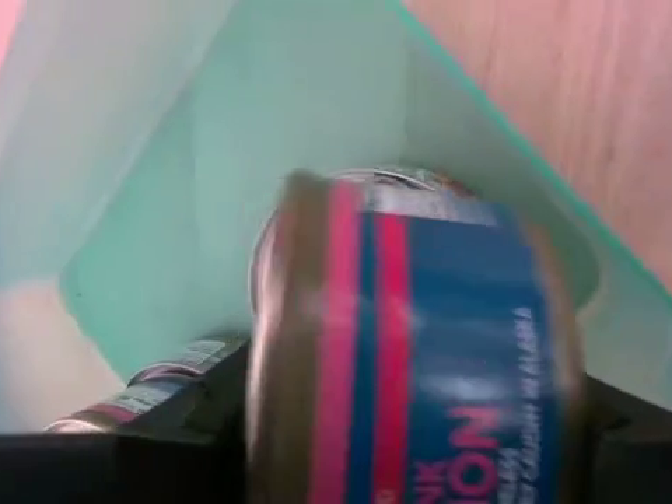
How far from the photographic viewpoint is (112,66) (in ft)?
0.664

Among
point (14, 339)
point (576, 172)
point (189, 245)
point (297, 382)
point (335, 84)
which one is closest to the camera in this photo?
point (297, 382)

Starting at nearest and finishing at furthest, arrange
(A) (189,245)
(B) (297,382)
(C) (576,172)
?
1. (B) (297,382)
2. (C) (576,172)
3. (A) (189,245)

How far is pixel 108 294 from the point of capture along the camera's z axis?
242 millimetres

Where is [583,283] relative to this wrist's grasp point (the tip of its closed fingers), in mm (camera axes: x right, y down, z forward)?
(71, -10, 37)

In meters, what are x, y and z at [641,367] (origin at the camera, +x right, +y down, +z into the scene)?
(0.099, 0.037, 0.145)

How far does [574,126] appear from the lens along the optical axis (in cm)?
13.7

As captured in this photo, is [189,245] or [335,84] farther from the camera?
[189,245]

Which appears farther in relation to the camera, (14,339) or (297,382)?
(14,339)

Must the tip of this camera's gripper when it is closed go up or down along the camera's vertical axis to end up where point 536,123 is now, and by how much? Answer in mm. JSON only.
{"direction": "up", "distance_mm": 60}

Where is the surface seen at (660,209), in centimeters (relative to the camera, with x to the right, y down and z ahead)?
(9.6, -1.3, 13.3)

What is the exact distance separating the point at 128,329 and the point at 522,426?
22.7 centimetres

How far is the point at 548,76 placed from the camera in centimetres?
13.7

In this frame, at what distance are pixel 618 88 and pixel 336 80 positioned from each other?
0.291 feet

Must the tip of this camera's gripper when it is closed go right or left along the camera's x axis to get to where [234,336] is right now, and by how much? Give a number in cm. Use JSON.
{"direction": "left", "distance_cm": 5.7}

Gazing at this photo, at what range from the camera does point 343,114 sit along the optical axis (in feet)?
0.542

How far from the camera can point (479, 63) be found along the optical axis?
14.3 centimetres

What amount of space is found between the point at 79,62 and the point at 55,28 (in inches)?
0.79

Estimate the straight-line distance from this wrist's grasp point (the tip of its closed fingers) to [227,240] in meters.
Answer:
0.110

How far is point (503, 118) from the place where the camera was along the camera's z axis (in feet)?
0.474

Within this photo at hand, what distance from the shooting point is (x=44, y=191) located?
242 millimetres

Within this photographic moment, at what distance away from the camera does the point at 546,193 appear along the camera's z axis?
145mm

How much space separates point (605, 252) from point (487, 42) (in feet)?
0.247

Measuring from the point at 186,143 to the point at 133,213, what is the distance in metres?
0.050

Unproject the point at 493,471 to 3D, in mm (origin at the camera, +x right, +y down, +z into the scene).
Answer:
(22, 31, 63)

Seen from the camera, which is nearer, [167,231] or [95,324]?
[167,231]
